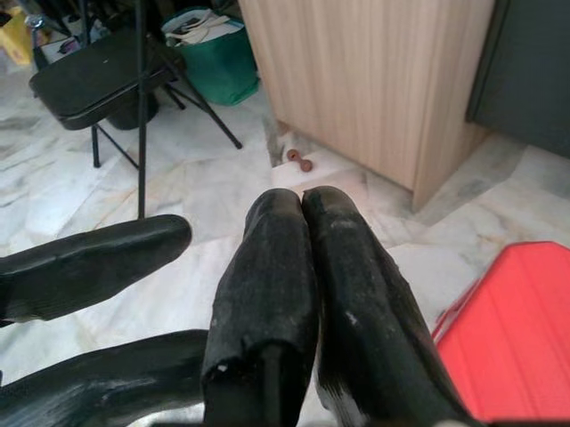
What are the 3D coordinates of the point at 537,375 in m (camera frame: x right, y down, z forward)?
(0.266, 0.173, 0.372)

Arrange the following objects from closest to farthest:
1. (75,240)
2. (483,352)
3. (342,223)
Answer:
(342,223)
(75,240)
(483,352)

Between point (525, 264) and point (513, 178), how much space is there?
0.70 metres

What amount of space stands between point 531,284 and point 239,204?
2.900 ft

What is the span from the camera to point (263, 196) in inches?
3.75

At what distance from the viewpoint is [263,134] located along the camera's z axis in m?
1.36

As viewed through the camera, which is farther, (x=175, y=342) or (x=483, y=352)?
(x=483, y=352)

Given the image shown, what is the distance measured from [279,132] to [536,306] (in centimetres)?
103.9

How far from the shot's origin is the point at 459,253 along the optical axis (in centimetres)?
92.7

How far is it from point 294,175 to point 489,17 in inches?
26.74

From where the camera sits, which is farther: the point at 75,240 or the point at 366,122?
the point at 366,122

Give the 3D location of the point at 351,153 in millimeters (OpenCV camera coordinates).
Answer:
(205, -167, 1066)

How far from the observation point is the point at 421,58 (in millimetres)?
664

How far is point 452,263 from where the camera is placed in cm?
91.5

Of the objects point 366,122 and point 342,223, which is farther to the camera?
point 366,122

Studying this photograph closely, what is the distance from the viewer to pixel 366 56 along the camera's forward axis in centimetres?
76.1

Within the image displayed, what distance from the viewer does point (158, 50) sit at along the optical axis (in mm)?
1002

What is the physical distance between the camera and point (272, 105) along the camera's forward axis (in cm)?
122.1

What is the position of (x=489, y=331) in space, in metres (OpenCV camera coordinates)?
(0.236, 0.139, 0.406)

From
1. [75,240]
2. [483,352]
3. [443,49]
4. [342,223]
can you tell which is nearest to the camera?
[342,223]

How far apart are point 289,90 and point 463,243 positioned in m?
0.65

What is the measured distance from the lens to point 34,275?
4.91 inches

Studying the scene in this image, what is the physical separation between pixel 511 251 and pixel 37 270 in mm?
508
